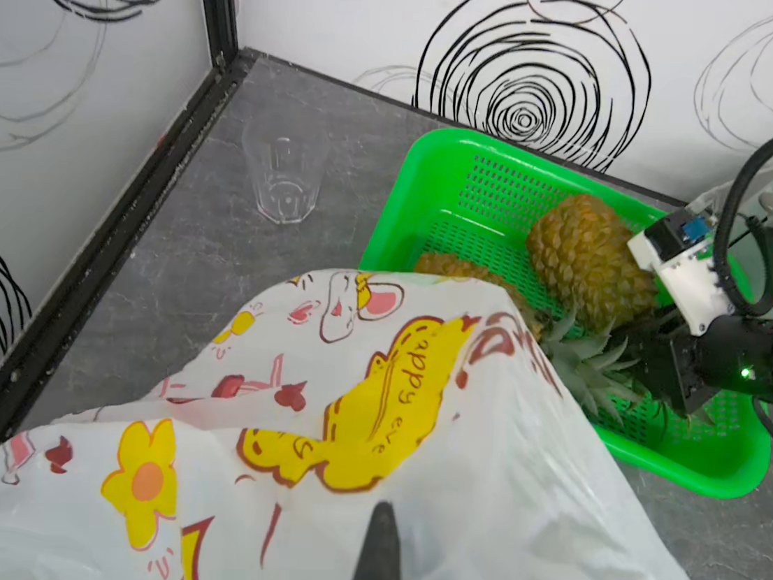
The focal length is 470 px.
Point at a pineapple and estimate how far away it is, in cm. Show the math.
Position in the image: (586, 267)
Opposite edges: (553, 209), (630, 321)
Apparent span = √((630 - 553)² + (321 - 209)²) = 136 px
Physical span ≈ 12.5 cm
Depth = focal length × physical span / apparent span = 470 × 12.5 / 136 = 43.2 cm
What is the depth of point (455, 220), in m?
0.56
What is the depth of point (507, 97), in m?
0.65
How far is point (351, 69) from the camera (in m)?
0.67
